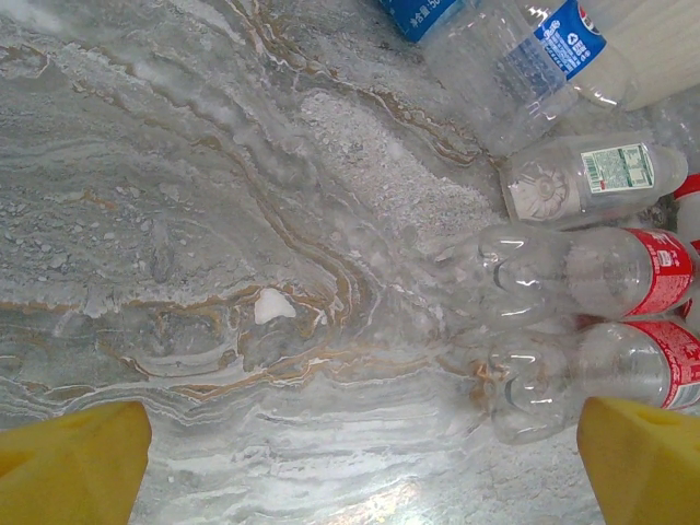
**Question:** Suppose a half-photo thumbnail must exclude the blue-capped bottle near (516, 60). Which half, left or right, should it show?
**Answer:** left

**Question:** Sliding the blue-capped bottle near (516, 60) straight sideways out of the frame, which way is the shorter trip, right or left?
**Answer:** right

